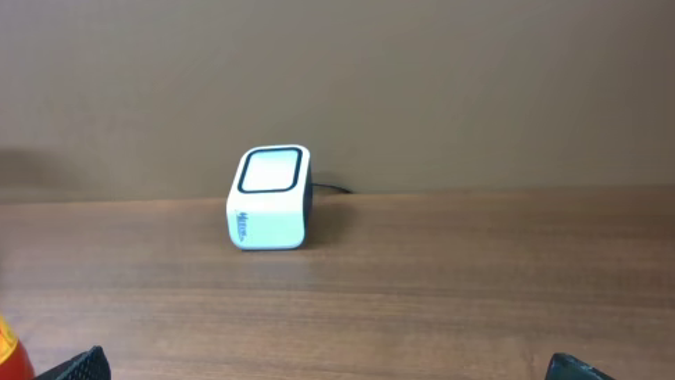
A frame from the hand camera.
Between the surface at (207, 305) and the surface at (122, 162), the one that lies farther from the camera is the surface at (122, 162).
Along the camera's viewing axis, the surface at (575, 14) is 51.6 centimetres out.
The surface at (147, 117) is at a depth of 64.5 centimetres.
